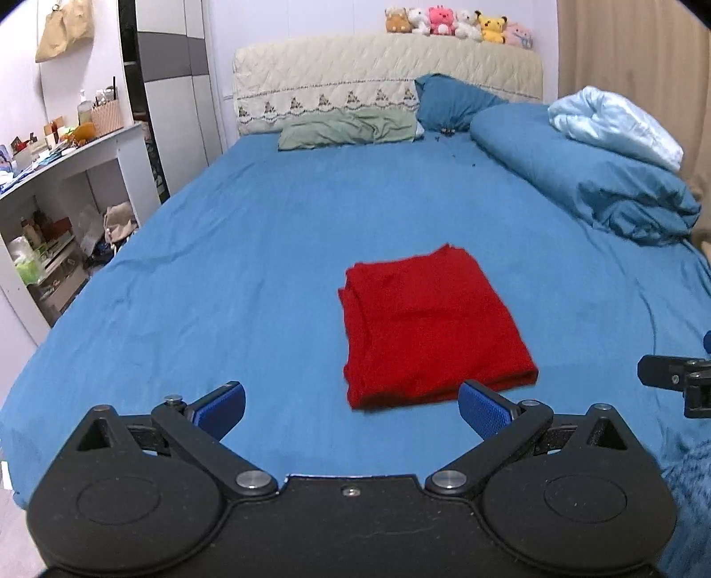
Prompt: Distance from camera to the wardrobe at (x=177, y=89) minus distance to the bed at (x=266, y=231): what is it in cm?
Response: 44.9 cm

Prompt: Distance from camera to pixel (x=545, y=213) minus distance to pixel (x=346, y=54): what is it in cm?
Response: -62.4 cm

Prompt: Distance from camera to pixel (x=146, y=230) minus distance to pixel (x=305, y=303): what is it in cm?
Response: 22.6 cm

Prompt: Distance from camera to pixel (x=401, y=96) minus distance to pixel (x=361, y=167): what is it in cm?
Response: 42.8 cm

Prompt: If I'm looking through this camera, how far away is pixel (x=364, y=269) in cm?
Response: 51.4 cm

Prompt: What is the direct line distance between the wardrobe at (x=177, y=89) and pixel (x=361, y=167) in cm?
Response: 104.6 cm

